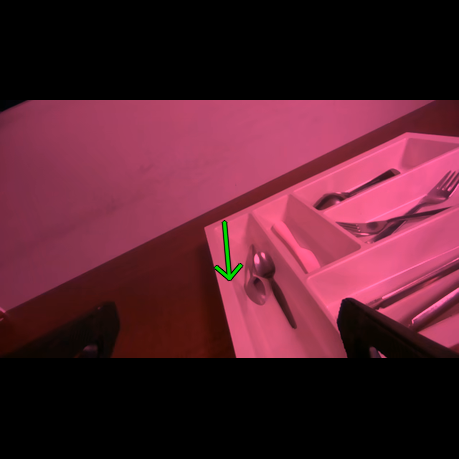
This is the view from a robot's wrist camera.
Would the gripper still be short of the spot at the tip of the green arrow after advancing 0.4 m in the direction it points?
Nope
